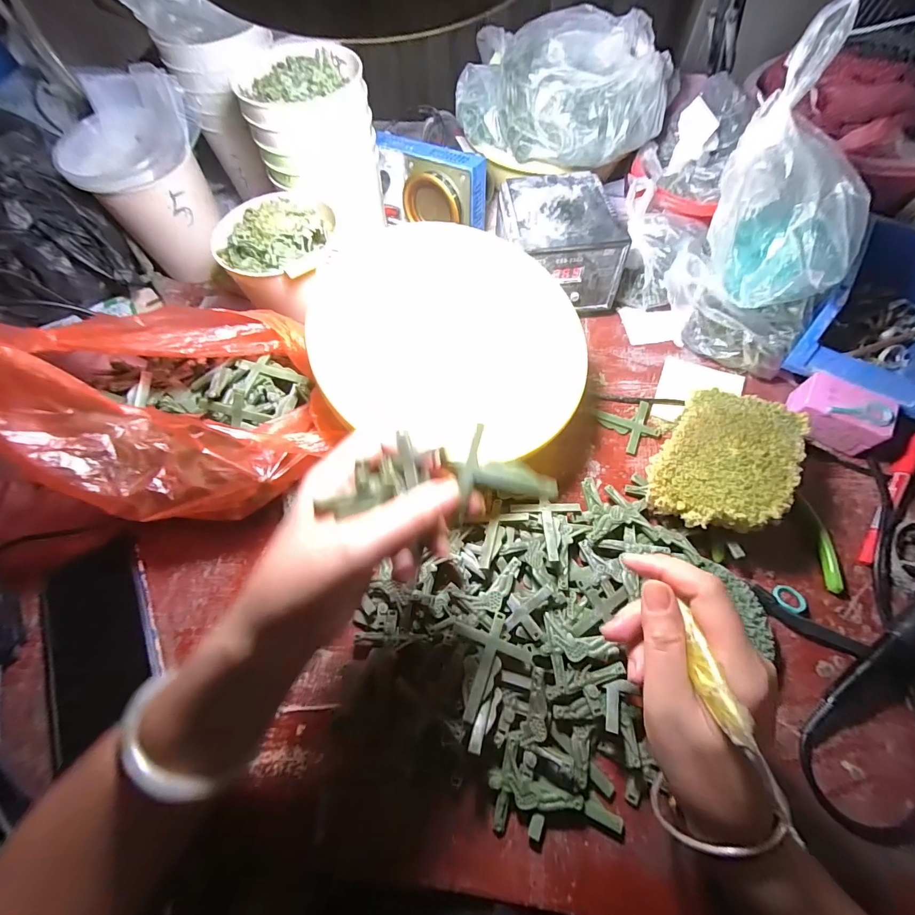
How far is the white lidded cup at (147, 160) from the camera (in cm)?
44.6
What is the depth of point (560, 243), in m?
0.392
